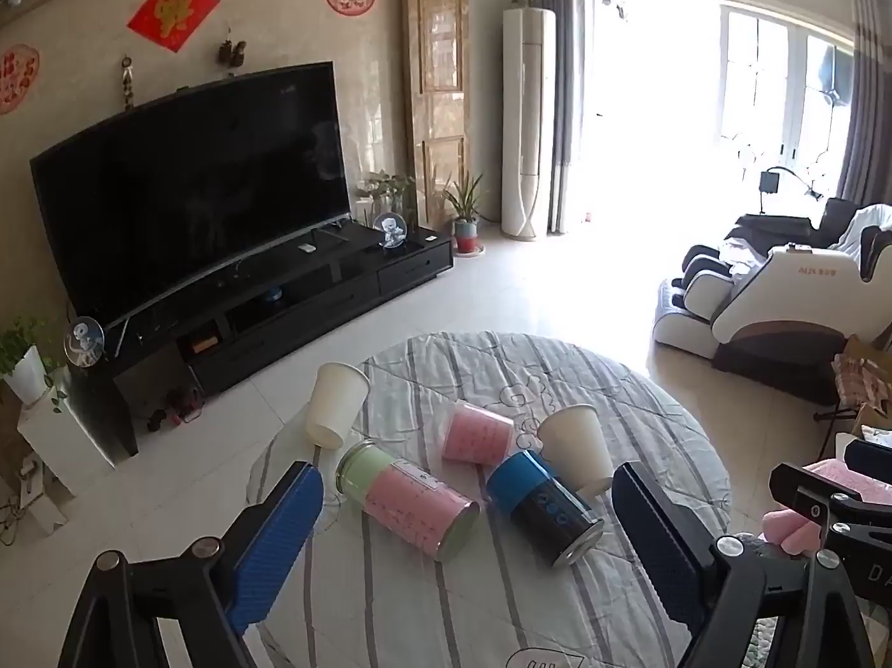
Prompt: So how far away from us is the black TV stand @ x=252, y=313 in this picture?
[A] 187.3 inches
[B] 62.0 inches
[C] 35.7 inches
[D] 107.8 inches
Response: [B]

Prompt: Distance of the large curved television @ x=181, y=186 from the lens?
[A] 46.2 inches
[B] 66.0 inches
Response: [A]

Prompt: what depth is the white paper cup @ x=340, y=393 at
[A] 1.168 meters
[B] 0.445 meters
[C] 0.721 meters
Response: [B]

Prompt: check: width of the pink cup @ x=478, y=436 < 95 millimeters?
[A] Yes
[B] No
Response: [A]

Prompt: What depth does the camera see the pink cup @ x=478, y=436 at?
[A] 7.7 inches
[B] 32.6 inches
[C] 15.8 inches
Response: [C]

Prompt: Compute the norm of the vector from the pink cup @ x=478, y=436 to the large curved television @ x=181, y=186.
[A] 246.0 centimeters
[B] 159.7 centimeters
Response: [B]

